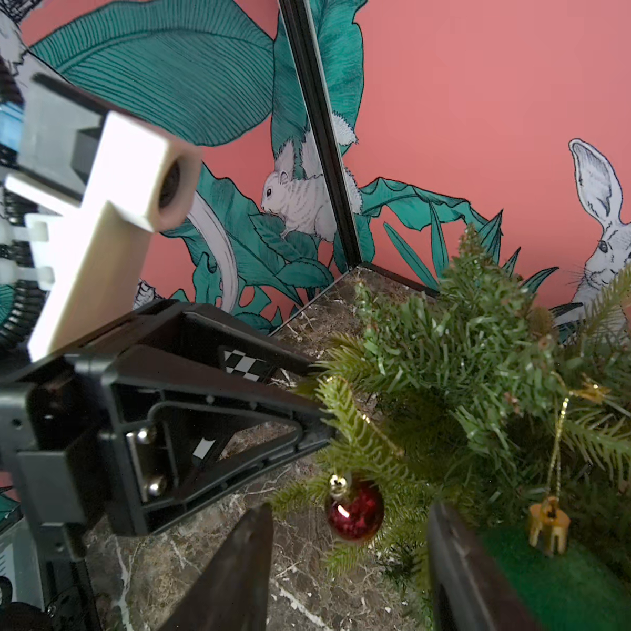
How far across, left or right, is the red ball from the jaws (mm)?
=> 4 millimeters to the right
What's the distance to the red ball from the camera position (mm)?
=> 159 millimeters
